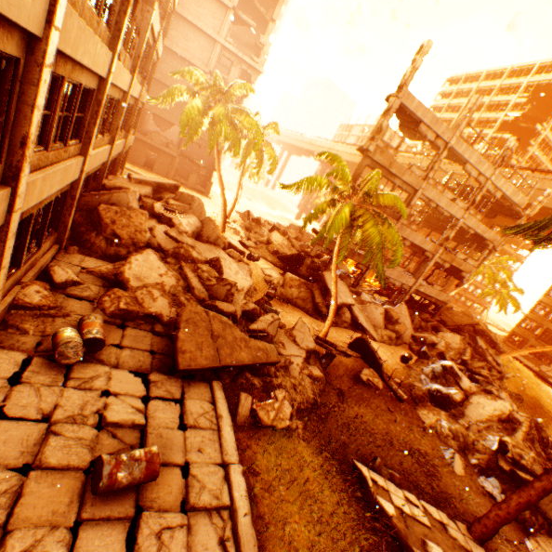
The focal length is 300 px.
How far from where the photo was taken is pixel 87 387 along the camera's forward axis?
249 inches

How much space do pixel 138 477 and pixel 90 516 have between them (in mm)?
765

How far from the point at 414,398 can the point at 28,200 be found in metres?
16.5

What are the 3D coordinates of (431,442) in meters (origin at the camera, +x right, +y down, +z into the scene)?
(6.36, 6.82, 11.93)

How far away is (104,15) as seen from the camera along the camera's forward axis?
24.6 ft

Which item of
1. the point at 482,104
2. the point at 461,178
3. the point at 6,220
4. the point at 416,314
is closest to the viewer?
the point at 6,220

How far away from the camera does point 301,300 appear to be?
18601mm

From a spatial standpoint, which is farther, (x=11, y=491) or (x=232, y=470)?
(x=232, y=470)

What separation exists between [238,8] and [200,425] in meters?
46.7

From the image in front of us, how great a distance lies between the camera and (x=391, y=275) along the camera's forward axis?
74.6 ft

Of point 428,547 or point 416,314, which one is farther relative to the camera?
point 416,314

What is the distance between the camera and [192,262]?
42.6ft

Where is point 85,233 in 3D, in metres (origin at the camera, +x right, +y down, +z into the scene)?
(-7.18, -1.58, 11.30)

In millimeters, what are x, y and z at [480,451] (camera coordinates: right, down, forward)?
(8525, 7300, 12140)

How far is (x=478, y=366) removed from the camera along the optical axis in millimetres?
19893

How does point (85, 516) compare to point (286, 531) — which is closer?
point (85, 516)

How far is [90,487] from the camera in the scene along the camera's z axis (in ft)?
15.5

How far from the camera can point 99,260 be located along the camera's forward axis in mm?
10775

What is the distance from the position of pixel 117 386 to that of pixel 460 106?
79.1 metres

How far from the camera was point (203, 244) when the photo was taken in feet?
52.0

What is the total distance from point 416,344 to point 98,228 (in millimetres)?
20881

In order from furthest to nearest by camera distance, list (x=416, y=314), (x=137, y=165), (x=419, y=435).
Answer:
(x=137, y=165)
(x=416, y=314)
(x=419, y=435)

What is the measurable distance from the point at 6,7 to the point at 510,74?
76.6 metres
